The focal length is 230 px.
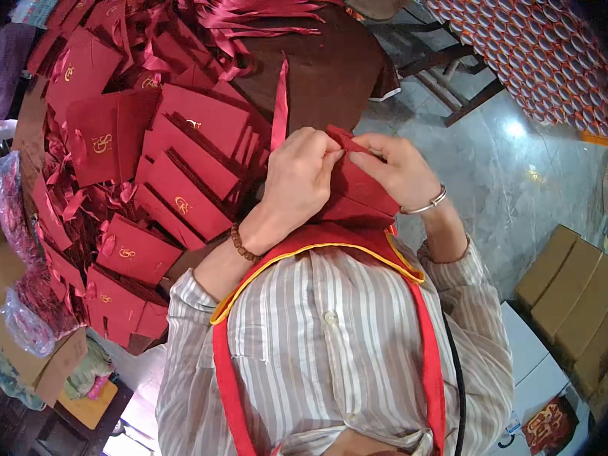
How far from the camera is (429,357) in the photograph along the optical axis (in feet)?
0.46

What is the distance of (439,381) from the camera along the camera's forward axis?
0.13m

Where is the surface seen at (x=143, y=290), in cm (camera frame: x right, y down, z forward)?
(-31.7, 12.3, 37.1)

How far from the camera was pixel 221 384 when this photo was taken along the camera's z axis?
0.493ft

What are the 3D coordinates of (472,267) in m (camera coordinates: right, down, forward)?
(0.215, 0.049, 0.238)

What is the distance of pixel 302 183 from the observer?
20.5 cm

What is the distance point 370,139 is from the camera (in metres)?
0.22

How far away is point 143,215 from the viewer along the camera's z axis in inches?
13.01

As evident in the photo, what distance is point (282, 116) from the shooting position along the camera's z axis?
0.30 meters

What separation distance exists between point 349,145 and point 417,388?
24.0 cm

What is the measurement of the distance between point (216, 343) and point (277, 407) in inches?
3.25

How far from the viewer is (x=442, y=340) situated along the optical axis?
16.1 centimetres

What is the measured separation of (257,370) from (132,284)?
1.247ft

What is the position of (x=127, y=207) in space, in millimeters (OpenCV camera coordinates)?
(-304, -38, 320)

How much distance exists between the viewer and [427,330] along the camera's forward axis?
0.520 ft
